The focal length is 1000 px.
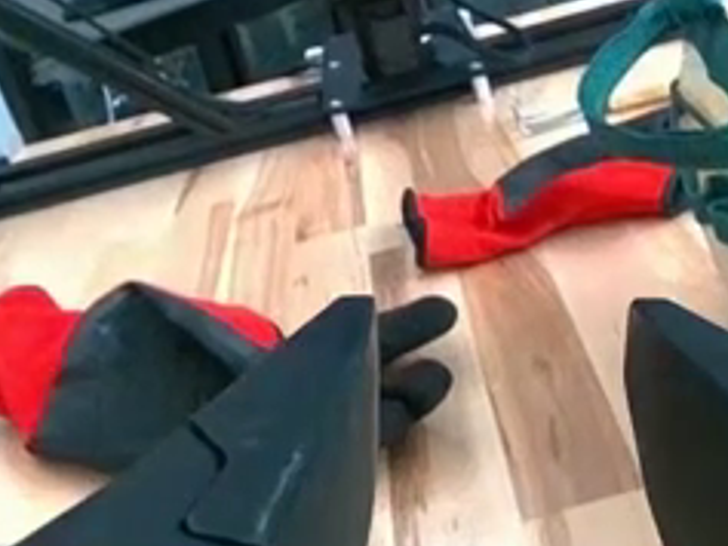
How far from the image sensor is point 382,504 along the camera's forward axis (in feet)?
1.219

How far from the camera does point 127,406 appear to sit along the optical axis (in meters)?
0.443

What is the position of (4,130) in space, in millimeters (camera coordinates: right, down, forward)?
(-1174, -473, 3289)

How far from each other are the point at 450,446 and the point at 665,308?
295 millimetres

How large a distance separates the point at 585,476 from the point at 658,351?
0.887ft

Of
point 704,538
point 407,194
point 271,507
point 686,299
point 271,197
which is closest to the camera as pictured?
point 271,507

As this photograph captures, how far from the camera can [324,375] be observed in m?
0.086

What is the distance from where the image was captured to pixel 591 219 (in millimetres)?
508

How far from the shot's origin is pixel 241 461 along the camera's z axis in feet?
0.234

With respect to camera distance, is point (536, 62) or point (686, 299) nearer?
point (686, 299)

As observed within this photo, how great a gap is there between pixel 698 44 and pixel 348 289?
26.0cm

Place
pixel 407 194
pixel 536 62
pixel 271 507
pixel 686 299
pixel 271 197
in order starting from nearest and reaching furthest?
pixel 271 507, pixel 686 299, pixel 407 194, pixel 271 197, pixel 536 62

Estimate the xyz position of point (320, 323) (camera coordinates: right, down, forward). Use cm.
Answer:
(-0.4, 0.5, 10.0)

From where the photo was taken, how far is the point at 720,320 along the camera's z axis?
0.408 m

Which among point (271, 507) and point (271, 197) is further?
point (271, 197)

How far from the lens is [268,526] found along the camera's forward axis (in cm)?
6.3

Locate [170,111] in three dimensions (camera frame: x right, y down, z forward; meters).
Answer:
(-0.153, -0.129, 0.790)

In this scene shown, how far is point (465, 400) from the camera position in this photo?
1.349ft

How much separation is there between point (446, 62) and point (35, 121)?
110.59 inches

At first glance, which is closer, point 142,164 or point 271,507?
point 271,507

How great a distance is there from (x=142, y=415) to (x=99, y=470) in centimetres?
2.9

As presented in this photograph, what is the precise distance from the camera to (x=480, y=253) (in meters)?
0.508
